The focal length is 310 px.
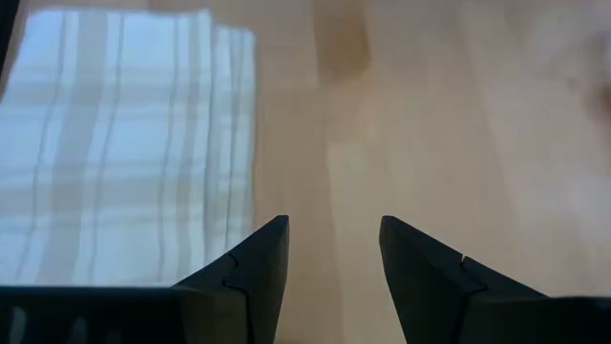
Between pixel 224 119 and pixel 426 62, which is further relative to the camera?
pixel 426 62

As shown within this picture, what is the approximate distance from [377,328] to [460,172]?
0.408ft

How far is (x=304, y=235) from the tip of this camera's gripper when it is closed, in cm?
9.4

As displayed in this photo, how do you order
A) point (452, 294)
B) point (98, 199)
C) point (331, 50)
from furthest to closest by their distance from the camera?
point (331, 50) > point (98, 199) > point (452, 294)

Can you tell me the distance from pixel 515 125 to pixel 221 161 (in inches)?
9.01

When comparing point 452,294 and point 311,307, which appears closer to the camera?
point 452,294

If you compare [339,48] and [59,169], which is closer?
[59,169]

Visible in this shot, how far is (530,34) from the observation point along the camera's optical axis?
28.2cm

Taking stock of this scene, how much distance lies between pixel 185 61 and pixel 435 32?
0.211 meters

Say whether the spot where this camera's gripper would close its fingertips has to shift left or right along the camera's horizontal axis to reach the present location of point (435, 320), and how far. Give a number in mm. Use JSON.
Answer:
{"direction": "right", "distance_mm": 18}

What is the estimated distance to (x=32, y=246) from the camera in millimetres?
162

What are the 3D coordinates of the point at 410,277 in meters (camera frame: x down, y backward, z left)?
(0.027, -0.080, -0.027)

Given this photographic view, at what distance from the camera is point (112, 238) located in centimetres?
16.7

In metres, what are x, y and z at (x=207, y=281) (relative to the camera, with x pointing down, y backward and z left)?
(0.021, -0.061, 0.020)

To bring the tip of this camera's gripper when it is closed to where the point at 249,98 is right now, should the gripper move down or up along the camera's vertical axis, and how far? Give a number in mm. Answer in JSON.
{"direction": "up", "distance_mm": 71}

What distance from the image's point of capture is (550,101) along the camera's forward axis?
260 millimetres

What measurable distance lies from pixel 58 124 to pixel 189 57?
0.291 feet

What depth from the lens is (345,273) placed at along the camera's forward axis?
19.6 centimetres

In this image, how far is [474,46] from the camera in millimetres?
271

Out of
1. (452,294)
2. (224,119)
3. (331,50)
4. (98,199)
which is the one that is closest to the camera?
(452,294)

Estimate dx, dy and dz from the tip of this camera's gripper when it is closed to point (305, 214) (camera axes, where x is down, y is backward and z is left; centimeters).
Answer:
(0.7, -9.5, 1.2)

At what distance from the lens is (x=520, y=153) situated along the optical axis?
23.7 cm

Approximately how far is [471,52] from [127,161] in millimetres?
283

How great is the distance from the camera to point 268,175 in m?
0.211

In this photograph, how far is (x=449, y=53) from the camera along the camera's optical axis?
0.868 feet

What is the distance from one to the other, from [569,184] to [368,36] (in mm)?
195

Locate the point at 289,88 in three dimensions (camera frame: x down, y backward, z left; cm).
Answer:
(-6.5, -23.3, 1.4)
